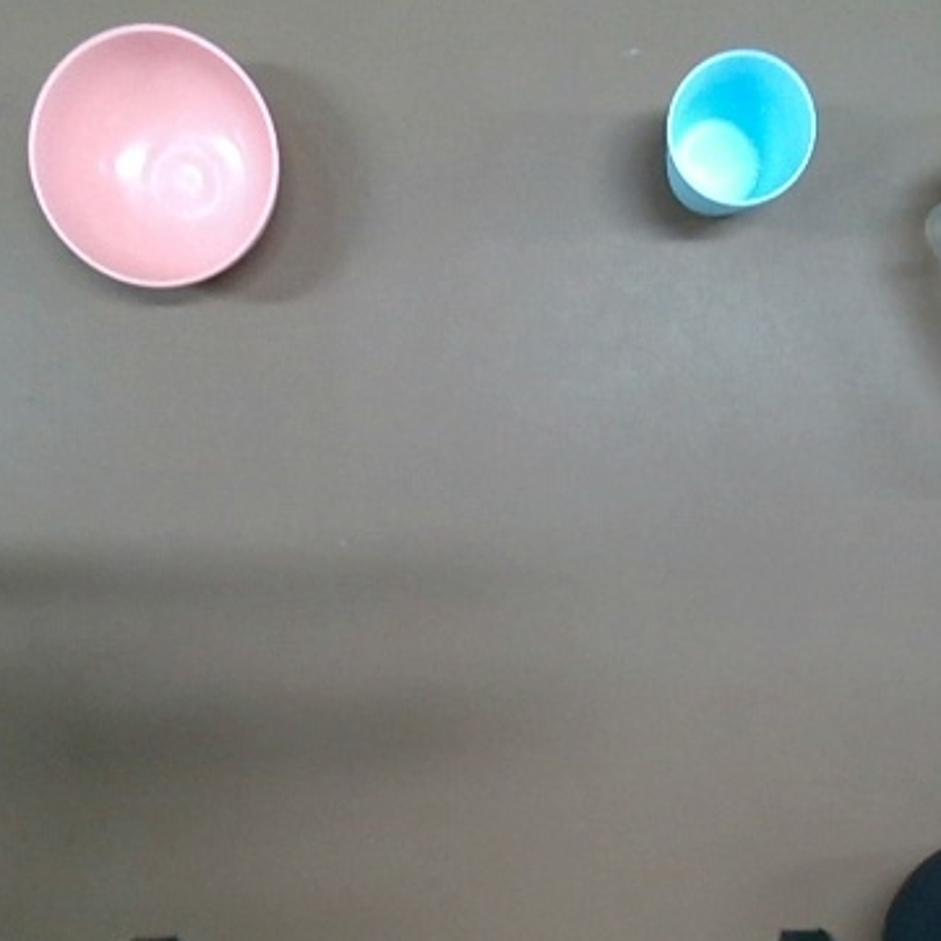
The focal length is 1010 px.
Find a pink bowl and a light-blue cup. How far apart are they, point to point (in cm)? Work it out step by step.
Pink bowl: pixel (149, 144), depth ≈ 57.7 cm
Light-blue cup: pixel (741, 115), depth ≈ 57.3 cm
Offset across the image ≈ 34.0 cm
Depth offset = 57.7 − 57.3 = 0.4 cm
Total distance = √(offset across the image² + depth offset²) = √(34.0² + 0.4²) = 34.0 cm
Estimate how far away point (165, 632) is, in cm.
63.4
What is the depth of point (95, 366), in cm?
60.8
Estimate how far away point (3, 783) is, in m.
0.650
